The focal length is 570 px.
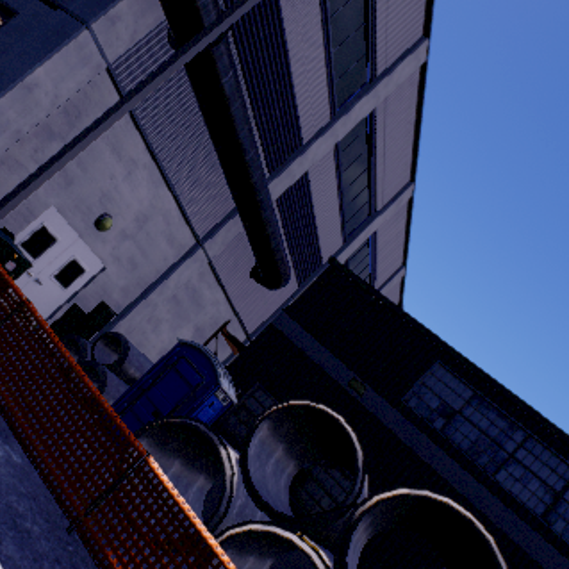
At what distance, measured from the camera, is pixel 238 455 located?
412 inches

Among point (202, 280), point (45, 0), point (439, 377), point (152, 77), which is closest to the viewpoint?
point (152, 77)

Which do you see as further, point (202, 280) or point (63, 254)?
point (202, 280)

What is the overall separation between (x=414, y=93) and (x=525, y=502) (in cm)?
1353

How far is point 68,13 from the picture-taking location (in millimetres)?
9502

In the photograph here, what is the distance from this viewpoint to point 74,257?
13195 millimetres

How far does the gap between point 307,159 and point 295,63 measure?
12.1 feet

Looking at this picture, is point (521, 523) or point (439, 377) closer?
point (521, 523)

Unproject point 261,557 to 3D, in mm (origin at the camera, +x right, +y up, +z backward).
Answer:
(-541, -5089, -11166)

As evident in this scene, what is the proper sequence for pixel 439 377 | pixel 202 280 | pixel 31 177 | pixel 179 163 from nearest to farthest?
pixel 31 177, pixel 179 163, pixel 439 377, pixel 202 280

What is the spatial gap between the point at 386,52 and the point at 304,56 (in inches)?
161

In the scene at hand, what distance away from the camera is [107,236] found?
13.5 meters

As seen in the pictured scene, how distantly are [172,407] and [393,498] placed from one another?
582 centimetres

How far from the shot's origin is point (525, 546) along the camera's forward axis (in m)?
14.1

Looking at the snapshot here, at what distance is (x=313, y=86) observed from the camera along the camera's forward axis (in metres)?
16.1

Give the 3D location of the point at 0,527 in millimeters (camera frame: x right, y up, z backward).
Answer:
(-2708, -2295, -5199)

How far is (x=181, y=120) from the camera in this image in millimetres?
12916

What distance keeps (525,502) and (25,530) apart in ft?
40.2

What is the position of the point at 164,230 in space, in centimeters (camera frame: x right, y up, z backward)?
(-331, 148, -1511)

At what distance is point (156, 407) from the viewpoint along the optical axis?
12372mm

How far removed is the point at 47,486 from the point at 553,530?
38.7 ft

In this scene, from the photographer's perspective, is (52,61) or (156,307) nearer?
(52,61)

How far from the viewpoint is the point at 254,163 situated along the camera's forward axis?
13582 mm
